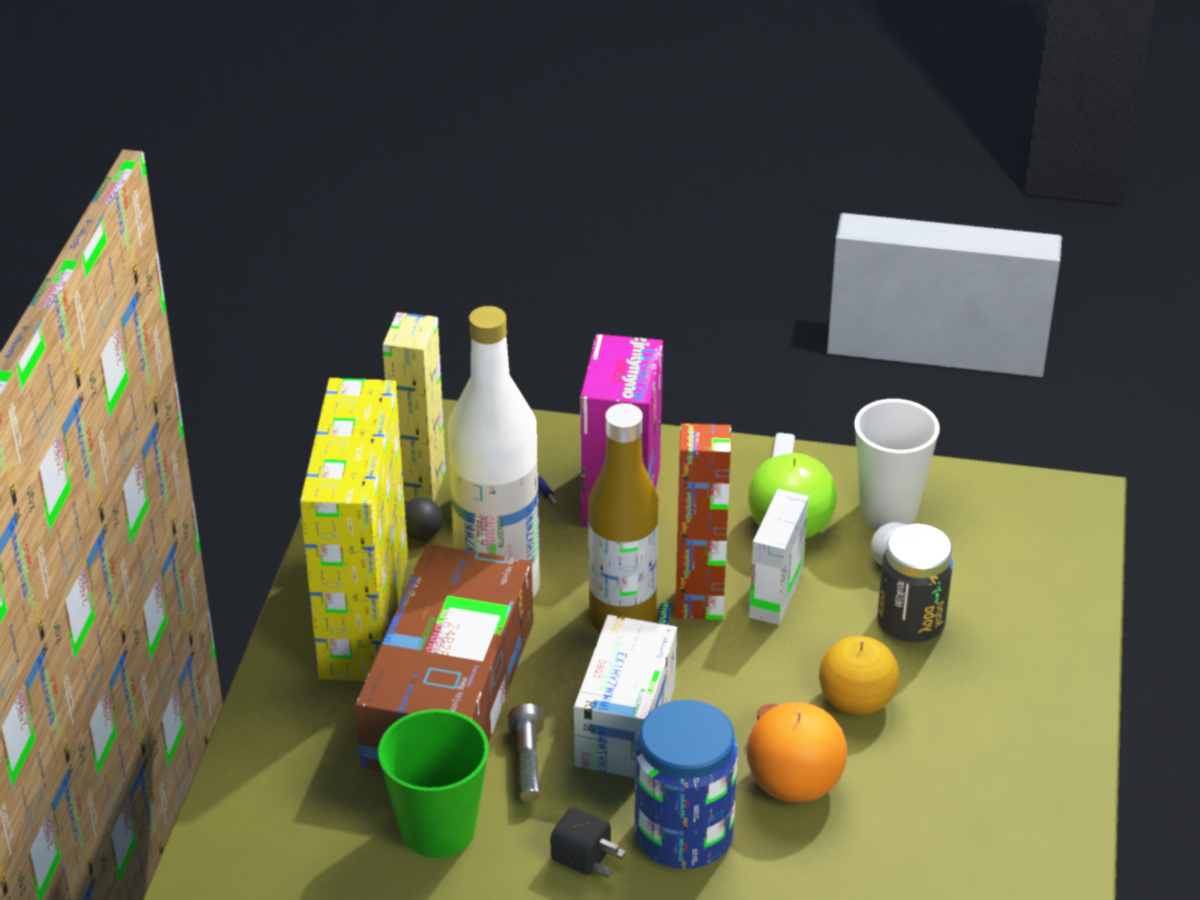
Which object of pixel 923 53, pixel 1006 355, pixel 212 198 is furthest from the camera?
pixel 923 53

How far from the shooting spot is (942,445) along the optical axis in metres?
3.53

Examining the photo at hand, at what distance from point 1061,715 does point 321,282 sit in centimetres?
199.1

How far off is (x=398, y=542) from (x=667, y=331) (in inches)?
63.34

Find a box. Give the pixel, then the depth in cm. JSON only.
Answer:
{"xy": [354, 525], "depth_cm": 200.3}

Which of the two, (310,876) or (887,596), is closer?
(310,876)

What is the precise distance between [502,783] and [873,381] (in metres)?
1.72

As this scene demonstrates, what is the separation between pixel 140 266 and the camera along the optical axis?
2.33m

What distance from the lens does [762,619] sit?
2.18 meters

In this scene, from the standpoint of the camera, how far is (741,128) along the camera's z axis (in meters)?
4.17

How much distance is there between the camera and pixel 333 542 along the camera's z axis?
6.615 feet

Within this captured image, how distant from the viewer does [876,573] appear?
222.5 cm

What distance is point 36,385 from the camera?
210.4cm

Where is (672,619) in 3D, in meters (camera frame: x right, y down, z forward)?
(0.065, 0.151, 2.179)

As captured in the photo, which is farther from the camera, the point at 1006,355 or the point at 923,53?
the point at 923,53

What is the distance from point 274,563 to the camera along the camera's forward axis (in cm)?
333.7

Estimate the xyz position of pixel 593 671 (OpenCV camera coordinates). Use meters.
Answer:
(-0.005, 0.184, 2.028)

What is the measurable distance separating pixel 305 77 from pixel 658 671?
8.145 ft
